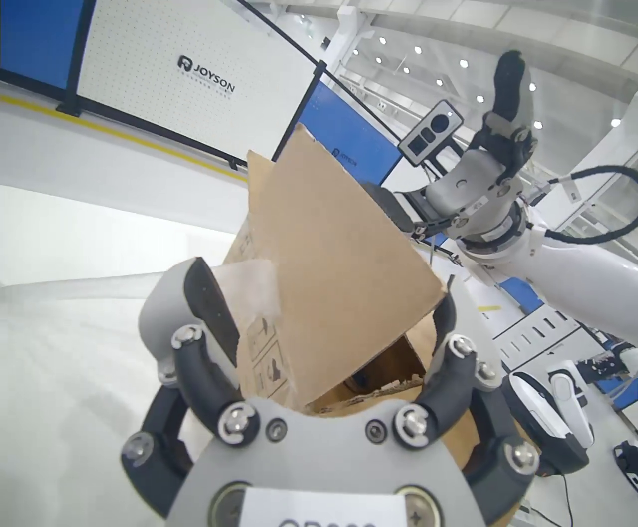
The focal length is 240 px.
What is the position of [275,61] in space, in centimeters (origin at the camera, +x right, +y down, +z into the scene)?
(-38.6, -154.8, 175.8)

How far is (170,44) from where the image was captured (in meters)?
1.439

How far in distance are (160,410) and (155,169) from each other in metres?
1.938

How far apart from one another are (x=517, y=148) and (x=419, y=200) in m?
0.075

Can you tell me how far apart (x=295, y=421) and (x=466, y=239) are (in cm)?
25.0

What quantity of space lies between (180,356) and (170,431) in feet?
0.081

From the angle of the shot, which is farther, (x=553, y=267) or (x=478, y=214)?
(x=553, y=267)

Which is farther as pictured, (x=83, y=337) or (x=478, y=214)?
(x=83, y=337)

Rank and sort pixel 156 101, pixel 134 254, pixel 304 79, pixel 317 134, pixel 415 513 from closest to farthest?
pixel 415 513, pixel 134 254, pixel 156 101, pixel 304 79, pixel 317 134

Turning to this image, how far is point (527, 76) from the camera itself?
0.127 m

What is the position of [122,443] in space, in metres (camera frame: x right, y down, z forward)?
(-0.185, 0.163, 0.200)

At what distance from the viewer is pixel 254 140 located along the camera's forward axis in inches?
82.92

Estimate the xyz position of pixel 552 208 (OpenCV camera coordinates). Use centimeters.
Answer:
(449.2, -109.6, 447.5)

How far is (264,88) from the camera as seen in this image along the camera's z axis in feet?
6.087

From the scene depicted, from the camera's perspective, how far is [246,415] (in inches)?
2.40

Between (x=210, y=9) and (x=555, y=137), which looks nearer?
(x=210, y=9)

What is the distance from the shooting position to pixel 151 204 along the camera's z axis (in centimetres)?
130.4

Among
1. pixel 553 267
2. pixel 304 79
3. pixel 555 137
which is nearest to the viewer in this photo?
pixel 553 267

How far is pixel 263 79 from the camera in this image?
5.928 feet

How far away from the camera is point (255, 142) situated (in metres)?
2.115

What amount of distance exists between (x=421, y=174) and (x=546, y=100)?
4309 mm

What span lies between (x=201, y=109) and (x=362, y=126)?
1498mm

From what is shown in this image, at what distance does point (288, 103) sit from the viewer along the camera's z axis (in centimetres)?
200.0
